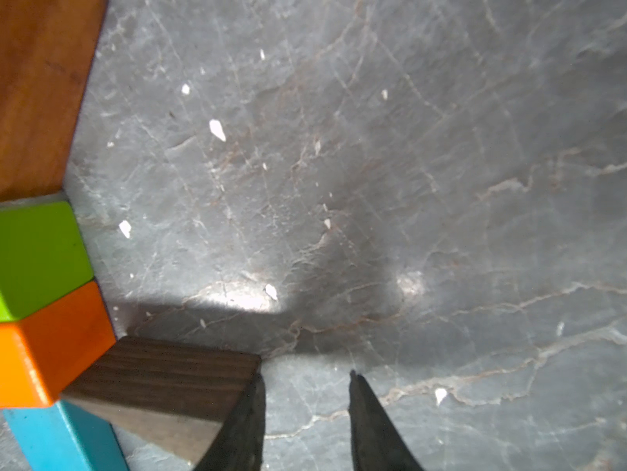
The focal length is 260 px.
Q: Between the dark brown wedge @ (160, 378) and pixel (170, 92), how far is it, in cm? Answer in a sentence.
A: Taking depth into account, pixel (170, 92) and the dark brown wedge @ (160, 378) are 9.3 cm apart.
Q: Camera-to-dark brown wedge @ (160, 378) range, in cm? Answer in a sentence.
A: Seen from the camera, the dark brown wedge @ (160, 378) lies at a depth of 9.5 cm.
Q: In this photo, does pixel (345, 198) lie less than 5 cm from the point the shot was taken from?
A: No
